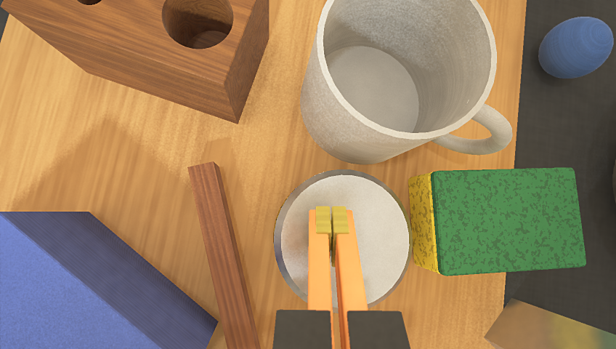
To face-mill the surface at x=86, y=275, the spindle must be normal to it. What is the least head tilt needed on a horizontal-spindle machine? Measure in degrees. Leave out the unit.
0
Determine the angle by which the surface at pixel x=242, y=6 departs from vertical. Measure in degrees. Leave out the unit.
90
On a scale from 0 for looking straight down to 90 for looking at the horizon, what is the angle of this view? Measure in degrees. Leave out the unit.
10
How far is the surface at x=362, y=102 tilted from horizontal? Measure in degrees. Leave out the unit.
0
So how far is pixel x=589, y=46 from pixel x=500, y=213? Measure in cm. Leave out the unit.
13.5
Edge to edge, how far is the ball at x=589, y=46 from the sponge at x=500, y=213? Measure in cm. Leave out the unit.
7.6
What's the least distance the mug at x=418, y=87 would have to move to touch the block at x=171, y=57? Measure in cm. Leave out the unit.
3.3
